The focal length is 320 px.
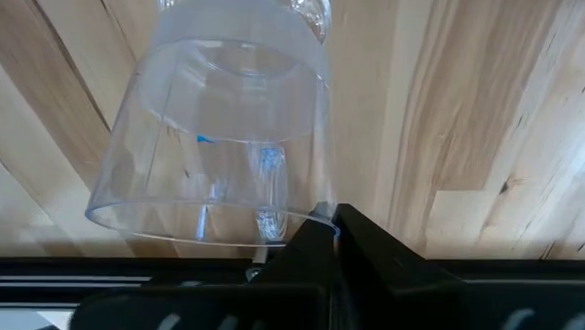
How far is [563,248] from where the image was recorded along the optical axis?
0.278 meters

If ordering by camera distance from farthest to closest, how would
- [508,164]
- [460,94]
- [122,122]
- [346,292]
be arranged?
[508,164], [460,94], [122,122], [346,292]

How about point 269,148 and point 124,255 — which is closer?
point 269,148

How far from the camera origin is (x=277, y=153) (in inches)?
6.60

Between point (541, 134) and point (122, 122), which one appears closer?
point (122, 122)

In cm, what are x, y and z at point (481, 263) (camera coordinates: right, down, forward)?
(17.8, 9.3, 29.6)

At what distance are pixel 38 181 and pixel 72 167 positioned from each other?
3.9cm

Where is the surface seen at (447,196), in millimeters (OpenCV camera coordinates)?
(118, 24, 241)

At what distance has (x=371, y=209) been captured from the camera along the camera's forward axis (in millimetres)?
257

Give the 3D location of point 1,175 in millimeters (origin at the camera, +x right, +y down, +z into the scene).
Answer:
(-225, 8, 259)

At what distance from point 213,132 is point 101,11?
0.084 m

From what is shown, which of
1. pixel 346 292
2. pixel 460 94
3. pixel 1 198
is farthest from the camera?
pixel 1 198

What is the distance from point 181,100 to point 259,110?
0.038 meters

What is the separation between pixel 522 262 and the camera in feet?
0.966

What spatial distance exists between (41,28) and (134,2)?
0.056 meters

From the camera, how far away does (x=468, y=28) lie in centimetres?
15.8

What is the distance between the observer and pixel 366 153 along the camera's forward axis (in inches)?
8.59

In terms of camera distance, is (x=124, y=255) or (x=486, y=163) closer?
(x=486, y=163)

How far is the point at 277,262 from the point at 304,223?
0.076 feet

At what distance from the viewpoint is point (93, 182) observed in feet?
0.850

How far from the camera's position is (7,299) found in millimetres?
353

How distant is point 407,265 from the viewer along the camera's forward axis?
0.064 metres

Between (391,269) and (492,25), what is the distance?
6.03 inches
